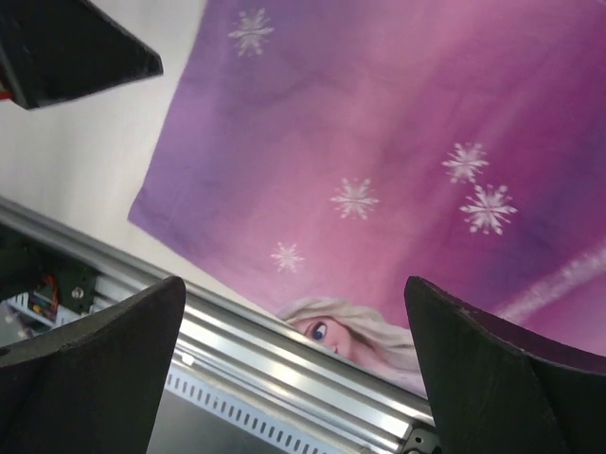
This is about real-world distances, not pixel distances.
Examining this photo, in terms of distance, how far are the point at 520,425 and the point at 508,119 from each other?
11.22 inches

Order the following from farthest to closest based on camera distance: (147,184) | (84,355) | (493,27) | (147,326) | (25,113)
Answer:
1. (25,113)
2. (147,184)
3. (493,27)
4. (147,326)
5. (84,355)

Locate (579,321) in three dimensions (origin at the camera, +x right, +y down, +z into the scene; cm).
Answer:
(23.6, 7.8, 31.3)

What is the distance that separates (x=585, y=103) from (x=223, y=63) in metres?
0.306

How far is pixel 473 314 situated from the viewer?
10.2 cm

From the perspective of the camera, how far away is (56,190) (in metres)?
0.448

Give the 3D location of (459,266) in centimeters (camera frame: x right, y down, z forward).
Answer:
(14.0, 3.2, 33.1)

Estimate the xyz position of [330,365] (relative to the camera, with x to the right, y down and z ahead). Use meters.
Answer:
(0.030, 0.146, 0.398)

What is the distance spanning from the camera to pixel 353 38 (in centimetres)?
31.6

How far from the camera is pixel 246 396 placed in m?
0.437

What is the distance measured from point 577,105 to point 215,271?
36.0 cm

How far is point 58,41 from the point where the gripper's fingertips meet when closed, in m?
0.174

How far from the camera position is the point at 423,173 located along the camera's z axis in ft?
1.060

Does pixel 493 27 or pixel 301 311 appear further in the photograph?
pixel 301 311

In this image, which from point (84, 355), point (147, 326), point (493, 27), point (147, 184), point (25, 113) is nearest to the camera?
point (84, 355)

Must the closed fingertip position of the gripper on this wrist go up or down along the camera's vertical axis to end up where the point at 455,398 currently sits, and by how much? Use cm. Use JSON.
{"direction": "down", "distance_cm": 2.6}

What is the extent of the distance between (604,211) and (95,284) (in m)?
0.538

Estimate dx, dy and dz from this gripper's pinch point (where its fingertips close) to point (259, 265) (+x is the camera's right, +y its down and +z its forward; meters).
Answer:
(-0.041, 0.017, 0.241)

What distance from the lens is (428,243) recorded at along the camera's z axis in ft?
1.097

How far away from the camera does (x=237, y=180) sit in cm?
37.4

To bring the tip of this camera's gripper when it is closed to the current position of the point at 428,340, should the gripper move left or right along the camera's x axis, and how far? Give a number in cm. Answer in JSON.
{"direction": "right", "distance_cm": 4.5}

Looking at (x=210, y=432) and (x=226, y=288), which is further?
(x=210, y=432)

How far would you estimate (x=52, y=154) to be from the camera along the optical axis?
437 mm

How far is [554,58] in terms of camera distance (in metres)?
0.279

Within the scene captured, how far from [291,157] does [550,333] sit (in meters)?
0.280

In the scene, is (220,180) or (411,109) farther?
(220,180)

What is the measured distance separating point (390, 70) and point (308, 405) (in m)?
0.356
